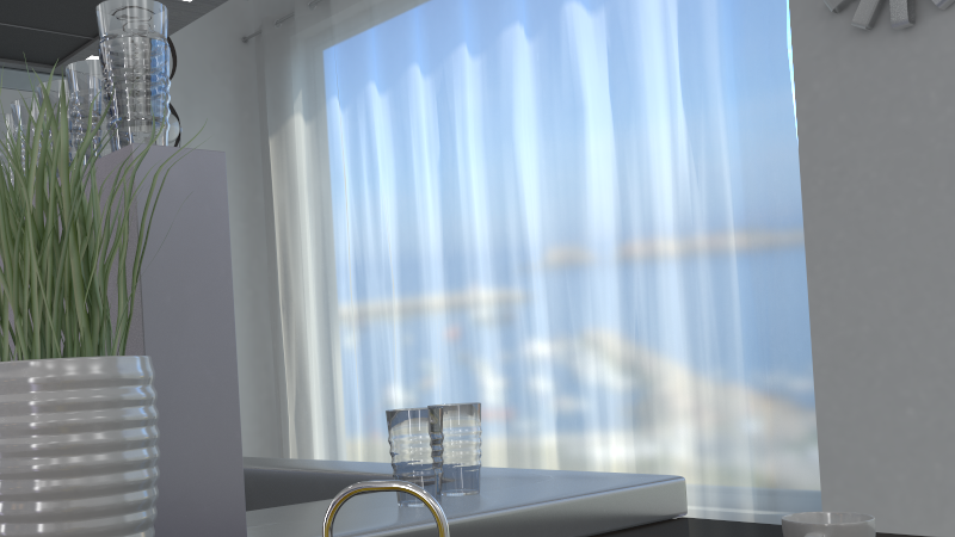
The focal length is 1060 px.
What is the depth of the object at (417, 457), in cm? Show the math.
Edges: (408, 408), (417, 506)
Real size: about 12.2 cm
Size in pixels = sqrt((417 - 408)^2 + (506 - 408)^2) = 98 px
Depth = focal length * real size / size in pixels = 1060 * 12.2 / 98 = 132.0 cm
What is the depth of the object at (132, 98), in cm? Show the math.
Edges: (133, 35), (143, 143)
Real size: about 11.0 cm
Size in pixels = sqrt((143 - 133)^2 + (143 - 35)^2) = 108 px
Depth = focal length * real size / size in pixels = 1060 * 11.0 / 108 = 108.0 cm
